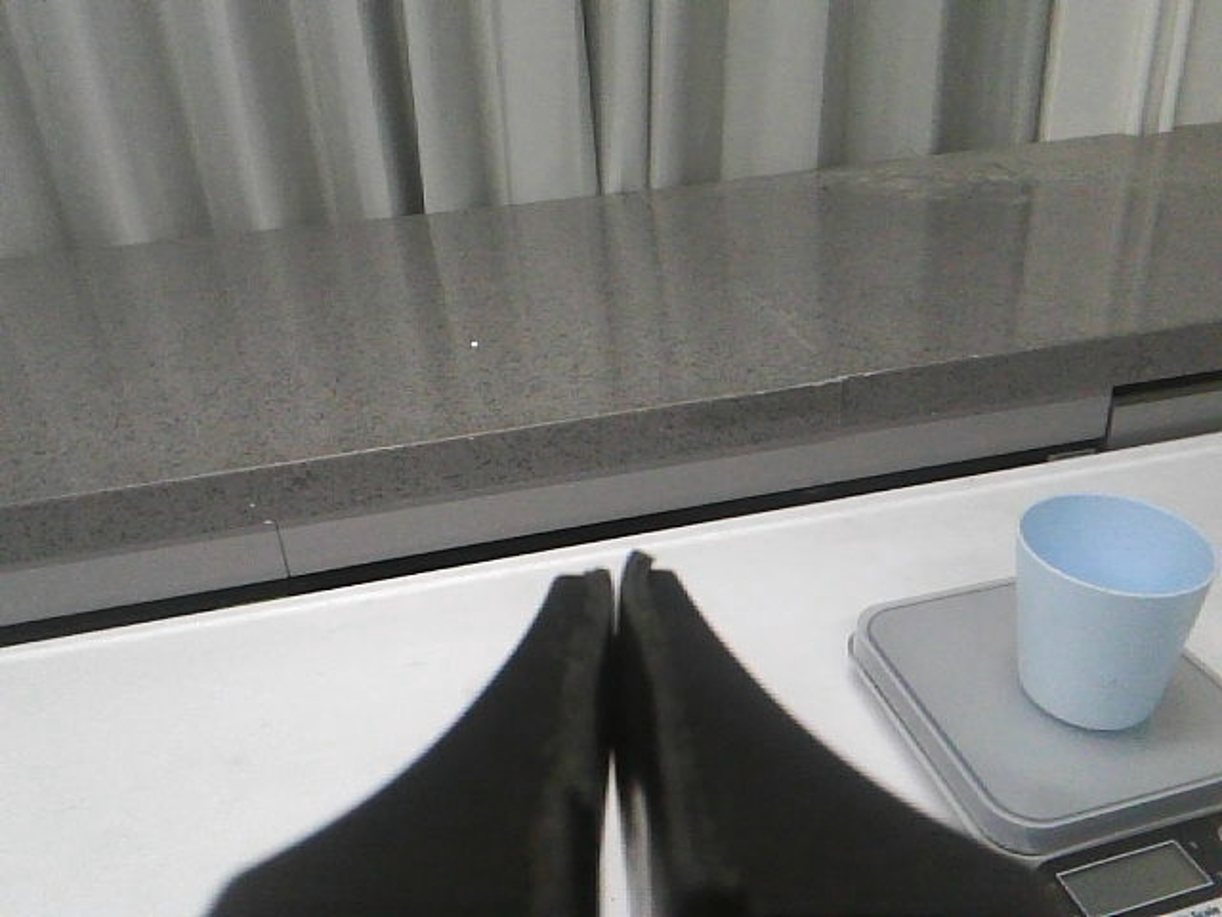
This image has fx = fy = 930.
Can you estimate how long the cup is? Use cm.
10.1
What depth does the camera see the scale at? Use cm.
37.9
